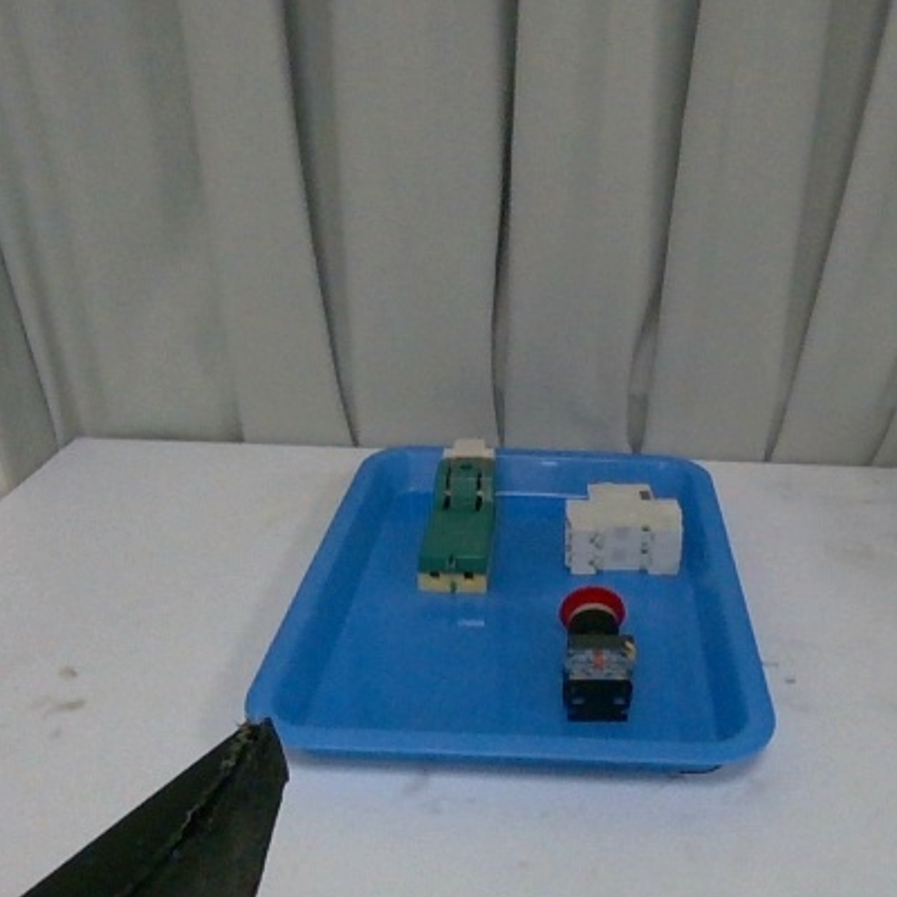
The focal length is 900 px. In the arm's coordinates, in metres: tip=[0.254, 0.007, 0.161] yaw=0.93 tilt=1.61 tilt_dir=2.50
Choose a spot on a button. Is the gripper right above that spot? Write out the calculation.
Button: pixel (597, 653)
Where the gripper would land: below the picture
Offset right in the picture ≈ 0.023 m
Offset up in the picture ≈ 0.318 m
Picture right, in the arm's axes = (cos(yaw), sin(yaw)) = (cos(0.93), sin(0.93)) = (0.598, 0.802)
Picture up, in the arm's axes = (-sin(yaw), cos(yaw)) = (-0.802, 0.598)
Move = offset right × picture right + offset up × picture up = 0.023 × (0.598, 0.802) + 0.318 × (-0.802, 0.598) = (-0.241, 0.209) m
New position = tip + move = (0.254, 0.007) + (-0.241, 0.209) = (0.013, 0.216) m
Distance to move = √((-0.241)² + 0.209²) = 0.319 m
Lined up (within 0.02 m)? 0.319 ≥ 0.02, so no
